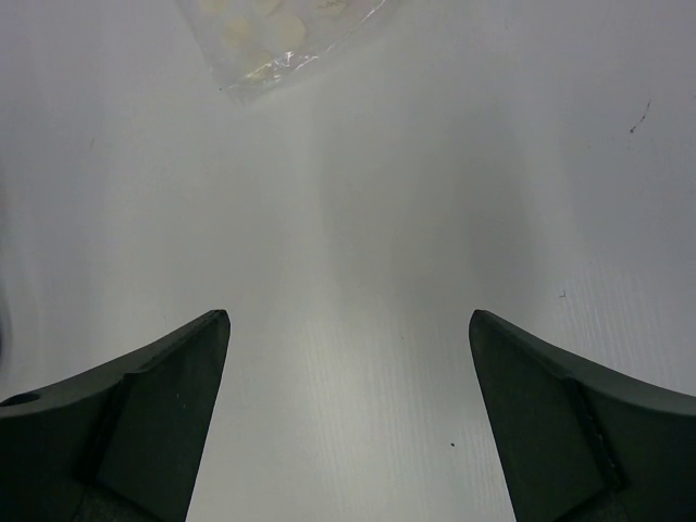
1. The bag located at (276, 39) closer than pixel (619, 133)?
No
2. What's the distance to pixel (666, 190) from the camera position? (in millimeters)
279mm
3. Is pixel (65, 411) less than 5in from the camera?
Yes
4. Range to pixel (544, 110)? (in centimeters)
29.9cm
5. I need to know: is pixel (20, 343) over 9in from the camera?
Yes
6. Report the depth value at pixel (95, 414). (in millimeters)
73mm
